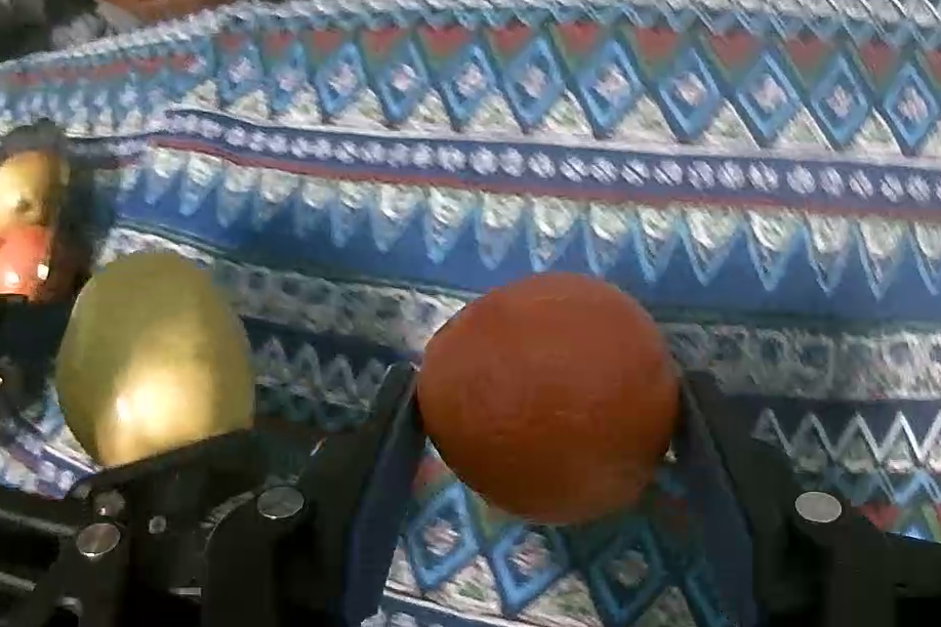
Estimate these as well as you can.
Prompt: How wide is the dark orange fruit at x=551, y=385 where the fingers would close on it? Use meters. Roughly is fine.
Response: 0.04 m

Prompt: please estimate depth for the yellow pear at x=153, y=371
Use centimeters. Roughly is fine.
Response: 13 cm

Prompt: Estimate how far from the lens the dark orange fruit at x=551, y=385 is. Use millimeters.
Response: 98 mm

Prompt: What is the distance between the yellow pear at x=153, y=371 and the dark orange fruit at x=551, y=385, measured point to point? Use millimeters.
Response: 104 mm

